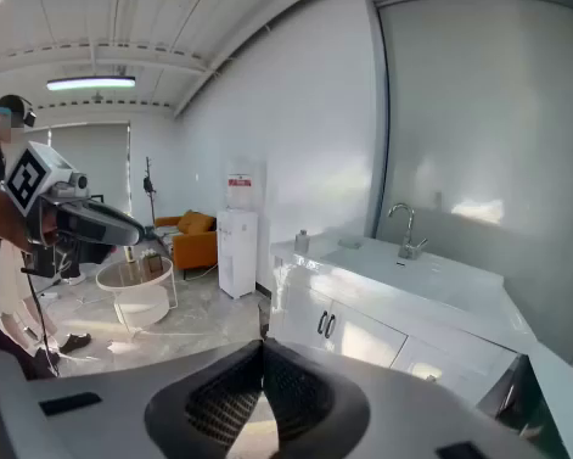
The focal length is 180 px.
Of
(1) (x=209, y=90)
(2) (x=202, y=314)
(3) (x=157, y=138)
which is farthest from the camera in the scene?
(3) (x=157, y=138)

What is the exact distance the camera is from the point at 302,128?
129.4cm

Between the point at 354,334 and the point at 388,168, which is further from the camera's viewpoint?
the point at 388,168

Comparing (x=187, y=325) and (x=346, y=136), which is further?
(x=187, y=325)

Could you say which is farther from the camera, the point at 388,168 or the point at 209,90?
the point at 209,90

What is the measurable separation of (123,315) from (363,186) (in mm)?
1823

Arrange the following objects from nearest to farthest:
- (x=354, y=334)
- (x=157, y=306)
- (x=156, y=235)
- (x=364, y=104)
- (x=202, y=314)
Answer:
1. (x=354, y=334)
2. (x=364, y=104)
3. (x=157, y=306)
4. (x=202, y=314)
5. (x=156, y=235)

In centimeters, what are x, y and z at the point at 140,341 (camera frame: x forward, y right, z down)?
(93.5, -104.0, 79.2)

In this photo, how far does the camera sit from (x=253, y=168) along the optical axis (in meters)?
1.623

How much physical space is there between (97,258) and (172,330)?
133.6 centimetres

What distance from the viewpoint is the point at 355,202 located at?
1.076 m

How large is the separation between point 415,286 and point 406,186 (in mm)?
632

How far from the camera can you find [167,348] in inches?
37.28

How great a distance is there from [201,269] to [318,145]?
1.999 m

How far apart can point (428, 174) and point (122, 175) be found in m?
4.721

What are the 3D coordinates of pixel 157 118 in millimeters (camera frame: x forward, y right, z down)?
(3130, -2679, -2466)

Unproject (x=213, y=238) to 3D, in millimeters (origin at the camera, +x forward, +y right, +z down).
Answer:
(2091, -871, 94)

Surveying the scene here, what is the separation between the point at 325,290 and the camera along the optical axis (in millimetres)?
701

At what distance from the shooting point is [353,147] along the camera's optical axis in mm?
1052

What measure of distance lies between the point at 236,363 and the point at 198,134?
338.9cm

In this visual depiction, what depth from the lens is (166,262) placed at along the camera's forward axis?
1314 millimetres

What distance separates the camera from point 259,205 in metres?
1.707

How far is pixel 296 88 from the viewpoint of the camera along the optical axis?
128.6 centimetres
